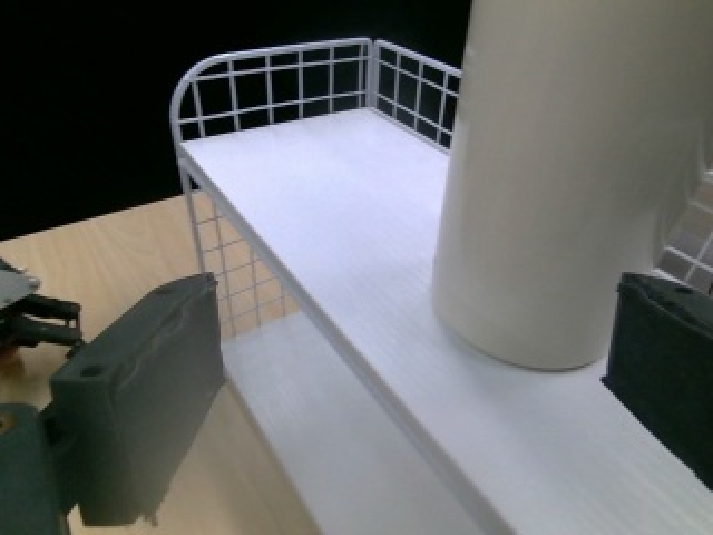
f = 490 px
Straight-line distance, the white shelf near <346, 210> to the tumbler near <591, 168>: 14.7 centimeters.
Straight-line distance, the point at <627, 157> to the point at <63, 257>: 58.2 centimeters.
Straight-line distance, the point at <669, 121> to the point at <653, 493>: 10.6 centimeters.
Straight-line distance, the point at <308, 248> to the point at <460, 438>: 11.3 centimeters.
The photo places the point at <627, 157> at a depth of 12.1 centimeters.
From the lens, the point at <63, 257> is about 54.7 centimeters away.
